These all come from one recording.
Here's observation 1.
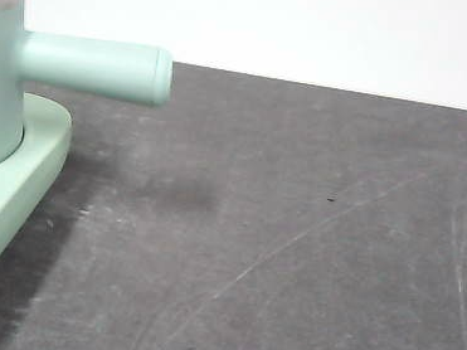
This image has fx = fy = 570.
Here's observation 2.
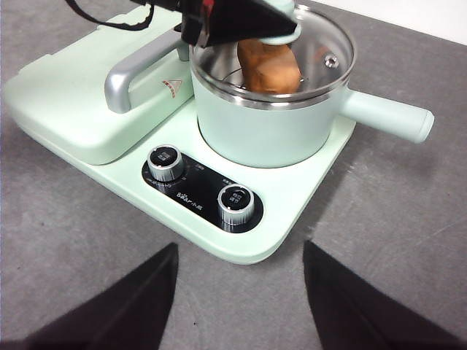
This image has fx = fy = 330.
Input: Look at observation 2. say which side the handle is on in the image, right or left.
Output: right
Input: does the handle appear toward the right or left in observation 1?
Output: left
